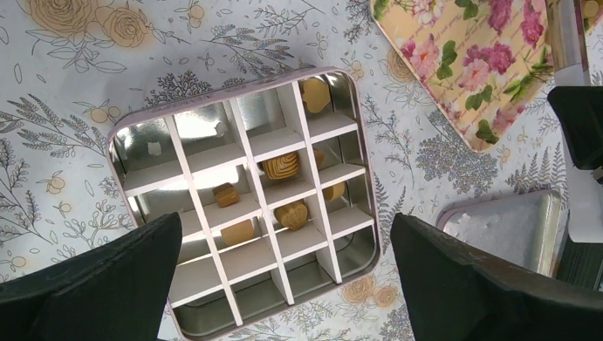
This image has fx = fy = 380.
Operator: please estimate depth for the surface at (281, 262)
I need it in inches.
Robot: 12 in
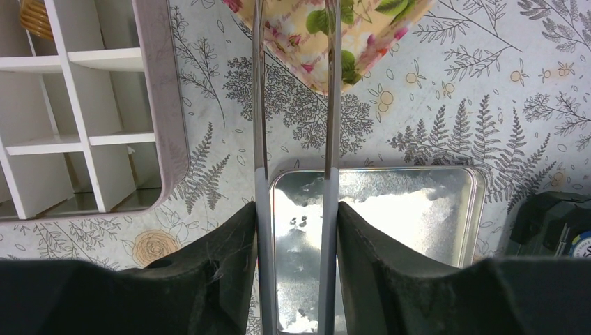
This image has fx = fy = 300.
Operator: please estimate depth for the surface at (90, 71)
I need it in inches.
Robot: 7 in
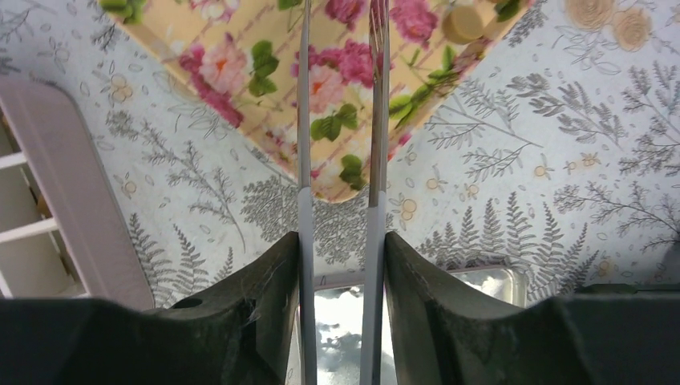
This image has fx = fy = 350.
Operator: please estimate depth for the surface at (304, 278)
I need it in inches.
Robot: 5 in
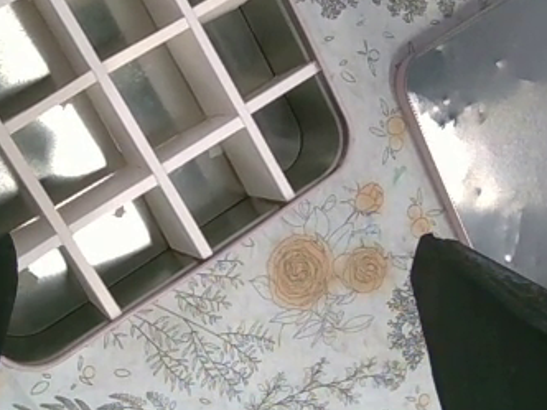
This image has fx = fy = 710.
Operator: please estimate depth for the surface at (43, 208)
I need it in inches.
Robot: 11 in
